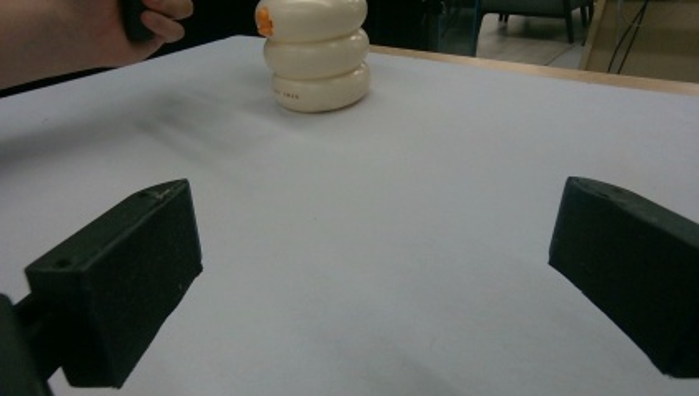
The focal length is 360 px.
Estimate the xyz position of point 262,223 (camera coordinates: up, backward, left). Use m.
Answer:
(-0.016, -0.219, 0.053)

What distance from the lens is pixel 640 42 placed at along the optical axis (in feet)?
3.859

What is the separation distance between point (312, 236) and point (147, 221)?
5.43 inches

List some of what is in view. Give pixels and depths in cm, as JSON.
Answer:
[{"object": "distant cup", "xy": [319, 56], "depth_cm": 31.3}]

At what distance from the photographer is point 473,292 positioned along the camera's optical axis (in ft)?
0.537

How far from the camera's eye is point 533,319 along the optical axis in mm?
150

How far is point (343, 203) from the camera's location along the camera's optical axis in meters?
0.228

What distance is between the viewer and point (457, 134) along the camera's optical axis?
290 millimetres

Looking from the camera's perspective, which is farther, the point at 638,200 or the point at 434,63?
the point at 434,63

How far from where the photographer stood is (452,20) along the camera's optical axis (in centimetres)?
193.0

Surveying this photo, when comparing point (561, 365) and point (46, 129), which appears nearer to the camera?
point (561, 365)

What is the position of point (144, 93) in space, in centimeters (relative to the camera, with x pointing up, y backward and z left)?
(13.1, -44.8, 25.8)

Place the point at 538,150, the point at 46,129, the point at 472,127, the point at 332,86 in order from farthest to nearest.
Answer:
the point at 46,129 → the point at 332,86 → the point at 472,127 → the point at 538,150

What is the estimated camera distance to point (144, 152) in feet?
1.031

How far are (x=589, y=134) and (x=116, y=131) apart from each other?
0.426 metres

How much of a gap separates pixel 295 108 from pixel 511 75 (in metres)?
0.239

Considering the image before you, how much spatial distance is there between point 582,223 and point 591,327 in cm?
9.2

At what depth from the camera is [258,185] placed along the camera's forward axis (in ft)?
0.833
